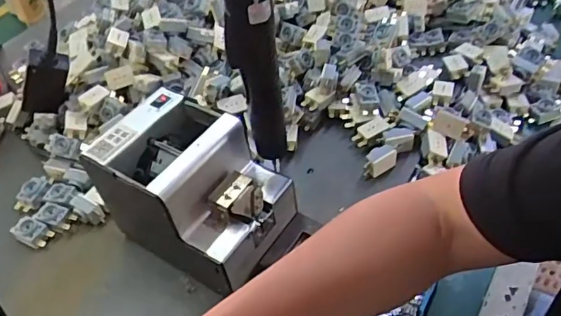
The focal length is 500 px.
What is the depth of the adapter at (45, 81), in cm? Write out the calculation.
Edges: (44, 51), (44, 113)
Real size ≈ 8.7 cm
Size in the image = 113 - 51 = 62 px
Depth = focal length * real size / size in the image = 500 * 8.7 / 62 = 70.2 cm
